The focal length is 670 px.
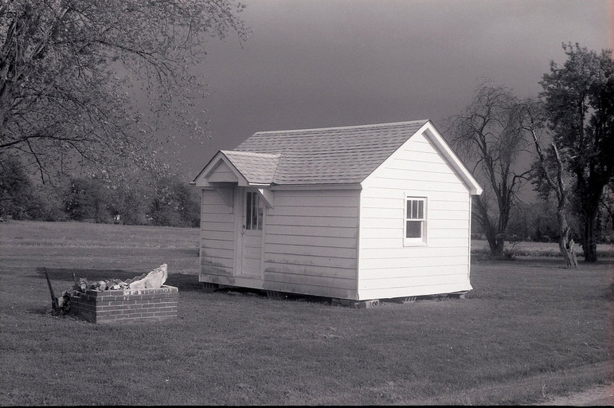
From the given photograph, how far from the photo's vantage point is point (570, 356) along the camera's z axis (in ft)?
35.7

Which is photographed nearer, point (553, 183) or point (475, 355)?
point (475, 355)

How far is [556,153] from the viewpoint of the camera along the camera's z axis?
35.5m

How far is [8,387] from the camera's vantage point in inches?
305

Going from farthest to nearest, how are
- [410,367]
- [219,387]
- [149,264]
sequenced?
[149,264] → [410,367] → [219,387]

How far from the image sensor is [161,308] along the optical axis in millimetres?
12345

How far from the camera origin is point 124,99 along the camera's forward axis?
52.9ft

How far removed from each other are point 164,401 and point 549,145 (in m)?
37.7

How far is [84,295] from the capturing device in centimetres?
1216

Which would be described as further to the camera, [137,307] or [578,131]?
[578,131]

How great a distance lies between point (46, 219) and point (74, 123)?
35.6 meters

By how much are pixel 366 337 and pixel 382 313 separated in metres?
3.00

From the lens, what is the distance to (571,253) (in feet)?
112

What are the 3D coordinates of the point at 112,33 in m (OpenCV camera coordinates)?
(-4.59, -4.03, 15.72)

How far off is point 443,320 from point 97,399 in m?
8.25

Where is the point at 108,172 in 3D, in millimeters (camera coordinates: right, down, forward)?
(-4626, -734, 15547)

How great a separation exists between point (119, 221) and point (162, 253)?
14.9 metres

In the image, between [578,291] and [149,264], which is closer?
[578,291]

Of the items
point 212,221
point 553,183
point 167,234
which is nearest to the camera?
point 212,221

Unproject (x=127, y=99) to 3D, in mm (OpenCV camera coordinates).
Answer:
(-4372, -2544, 16181)

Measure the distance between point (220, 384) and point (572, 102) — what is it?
127ft

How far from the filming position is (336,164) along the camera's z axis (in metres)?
16.8

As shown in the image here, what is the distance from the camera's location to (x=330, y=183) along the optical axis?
51.5ft
